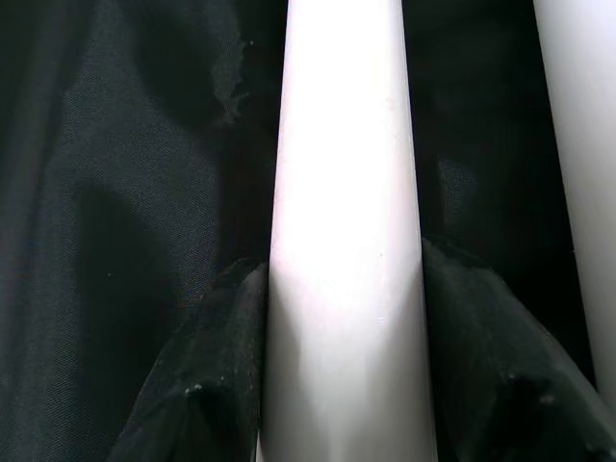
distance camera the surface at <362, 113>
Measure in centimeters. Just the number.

9.4

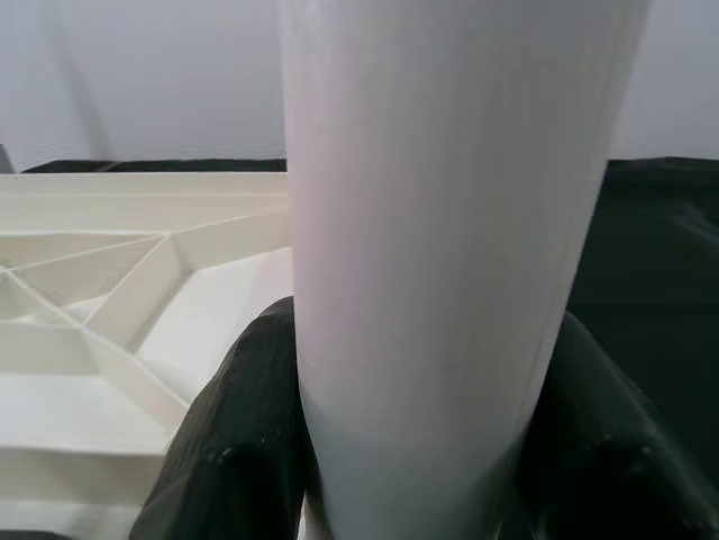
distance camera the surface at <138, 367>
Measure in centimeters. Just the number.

25.8

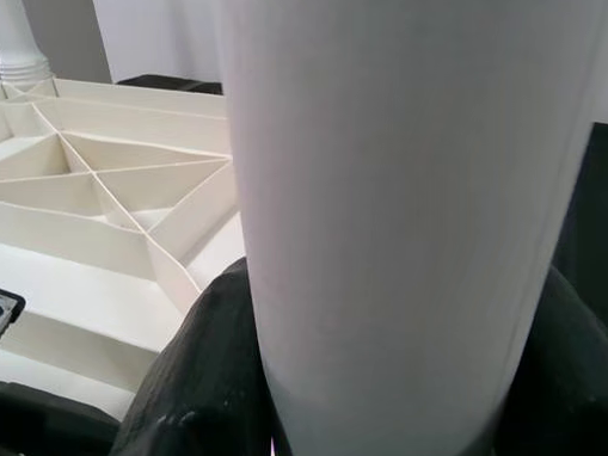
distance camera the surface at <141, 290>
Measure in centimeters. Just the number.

30.7

